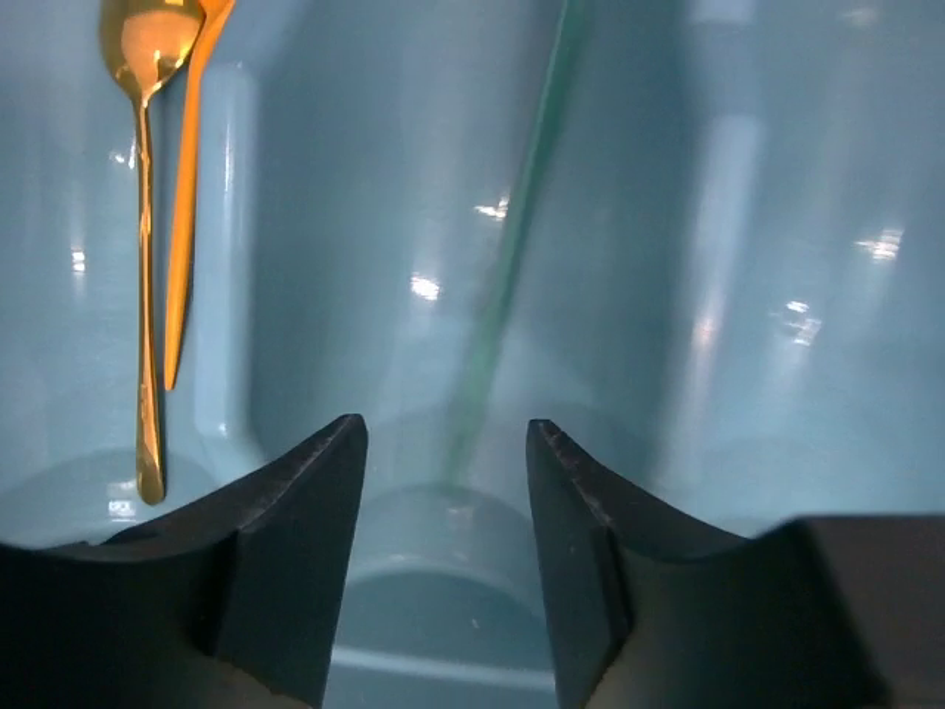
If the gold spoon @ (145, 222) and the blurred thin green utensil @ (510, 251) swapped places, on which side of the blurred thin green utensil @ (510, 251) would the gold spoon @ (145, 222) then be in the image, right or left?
right

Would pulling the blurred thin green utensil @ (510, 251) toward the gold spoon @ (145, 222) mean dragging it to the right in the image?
no

